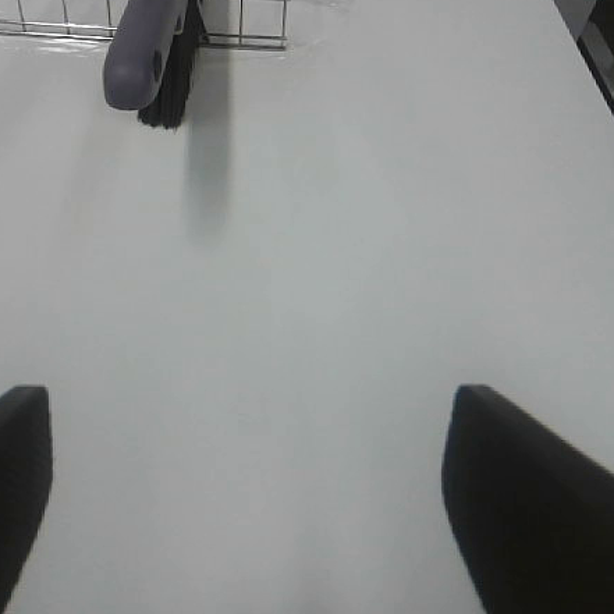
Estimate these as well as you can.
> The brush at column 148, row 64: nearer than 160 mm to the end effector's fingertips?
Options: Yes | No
No
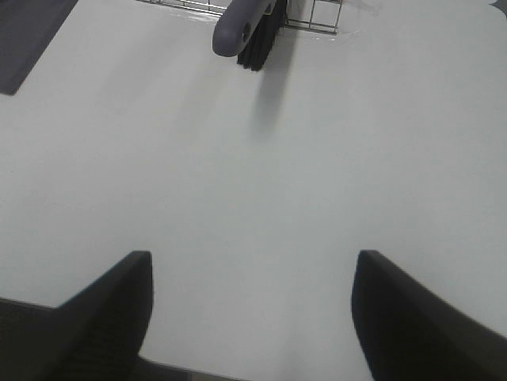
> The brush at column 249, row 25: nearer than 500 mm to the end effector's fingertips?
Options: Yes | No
Yes
